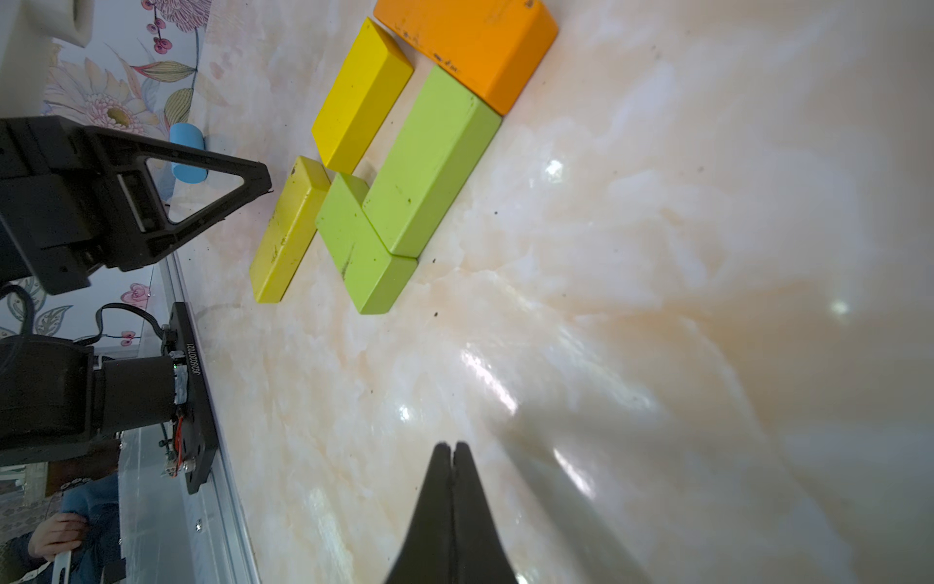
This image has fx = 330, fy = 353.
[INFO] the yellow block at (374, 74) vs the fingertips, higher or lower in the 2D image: Higher.
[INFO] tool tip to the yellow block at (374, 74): 147 mm.
